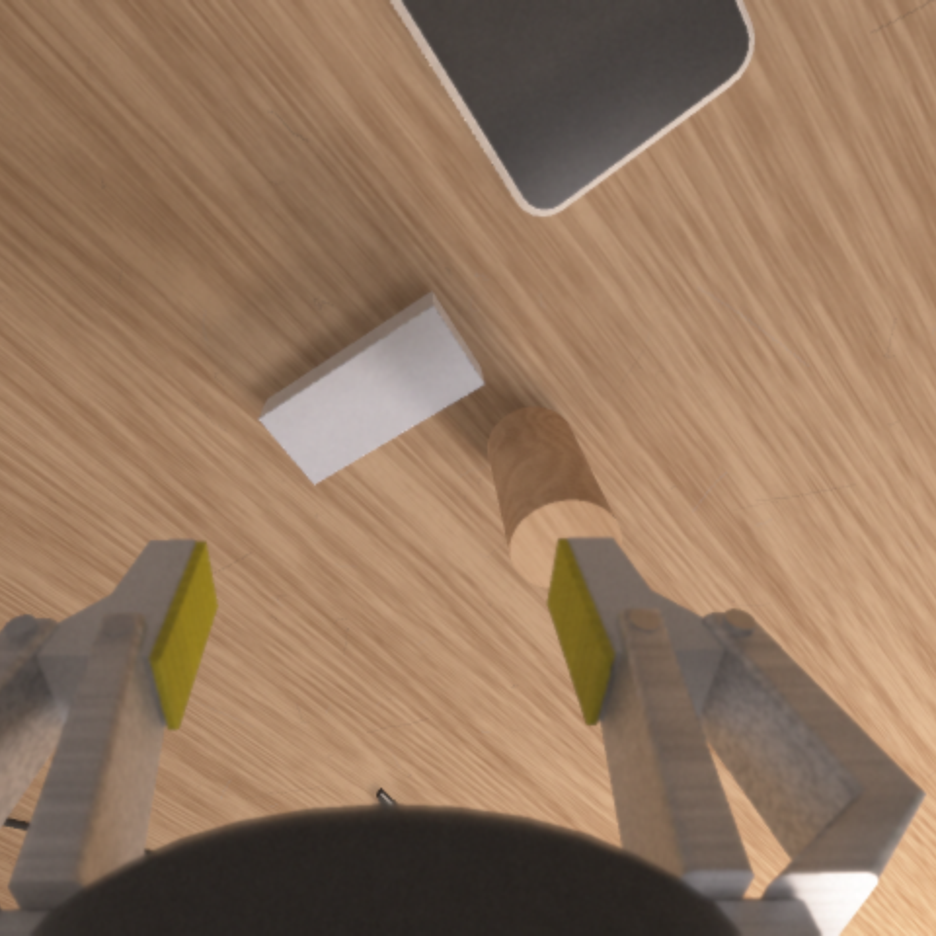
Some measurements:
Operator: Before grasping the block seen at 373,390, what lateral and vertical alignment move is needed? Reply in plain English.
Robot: Slide 0.3 centimeters to the left and 0.1 centimeters up.
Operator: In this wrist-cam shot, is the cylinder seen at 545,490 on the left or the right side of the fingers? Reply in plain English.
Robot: That's right.
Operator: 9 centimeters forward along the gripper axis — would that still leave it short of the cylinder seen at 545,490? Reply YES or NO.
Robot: NO.
